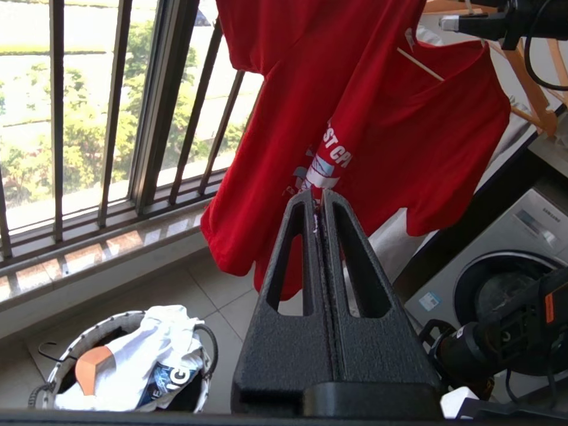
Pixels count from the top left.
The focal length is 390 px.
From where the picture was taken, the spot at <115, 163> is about 43.0 inches away.
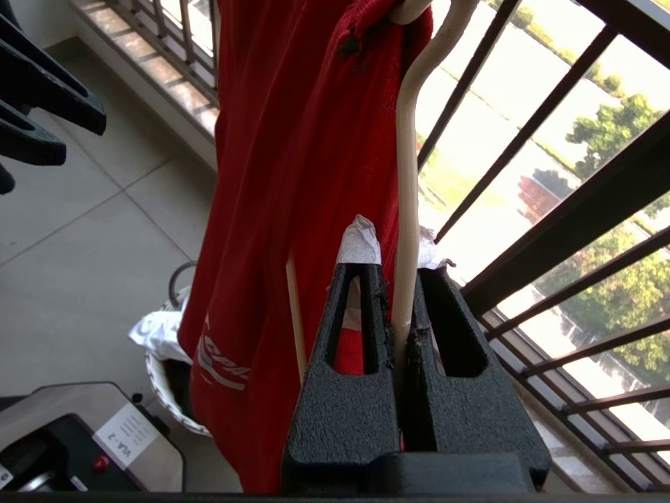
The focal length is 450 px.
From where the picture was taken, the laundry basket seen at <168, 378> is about 38.5 inches away.
